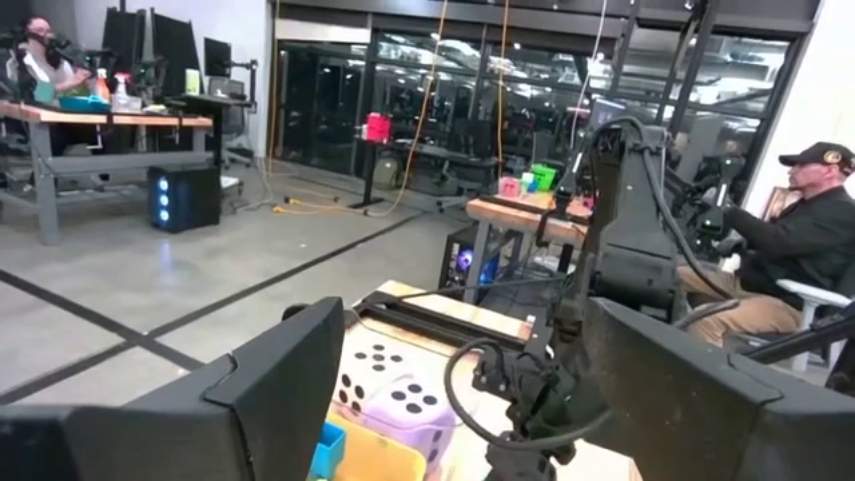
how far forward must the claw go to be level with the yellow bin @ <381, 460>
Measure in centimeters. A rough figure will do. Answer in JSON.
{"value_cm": 25}

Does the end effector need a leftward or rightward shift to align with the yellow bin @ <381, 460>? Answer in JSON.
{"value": "left"}

